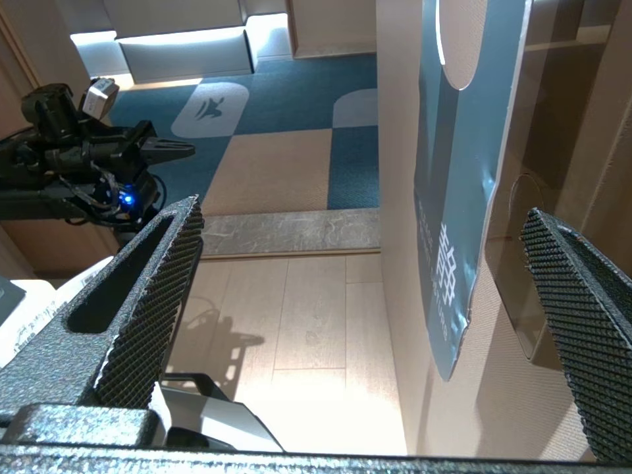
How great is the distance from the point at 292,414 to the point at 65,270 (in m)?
1.09

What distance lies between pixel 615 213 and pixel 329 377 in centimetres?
109.7

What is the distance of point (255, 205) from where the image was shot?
1820 millimetres

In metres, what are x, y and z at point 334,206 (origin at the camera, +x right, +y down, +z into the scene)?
(0.074, -0.125, 1.733)

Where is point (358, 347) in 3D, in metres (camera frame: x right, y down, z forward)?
(0.120, 0.312, 1.204)

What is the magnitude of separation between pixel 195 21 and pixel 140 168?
2.75m

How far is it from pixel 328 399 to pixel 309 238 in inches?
25.34

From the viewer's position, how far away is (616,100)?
0.11 m

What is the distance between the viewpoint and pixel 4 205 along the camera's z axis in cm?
65.4

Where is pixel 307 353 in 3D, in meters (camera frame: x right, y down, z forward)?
(-0.025, 0.331, 1.215)

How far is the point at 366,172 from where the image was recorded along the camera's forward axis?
1906 millimetres

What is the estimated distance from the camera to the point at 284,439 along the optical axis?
1.03m

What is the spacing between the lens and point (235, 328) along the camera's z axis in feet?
4.33

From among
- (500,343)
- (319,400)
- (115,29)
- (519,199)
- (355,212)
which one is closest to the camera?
(519,199)

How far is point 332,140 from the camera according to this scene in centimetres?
218.9

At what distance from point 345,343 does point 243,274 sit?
1.559 feet

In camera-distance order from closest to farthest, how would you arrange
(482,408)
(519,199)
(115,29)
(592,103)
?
(592,103)
(519,199)
(482,408)
(115,29)

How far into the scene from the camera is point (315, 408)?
1.08 meters

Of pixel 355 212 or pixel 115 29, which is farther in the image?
pixel 115 29

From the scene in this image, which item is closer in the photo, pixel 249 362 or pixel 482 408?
pixel 482 408

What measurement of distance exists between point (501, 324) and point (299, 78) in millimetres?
2966

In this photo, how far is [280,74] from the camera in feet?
10.07
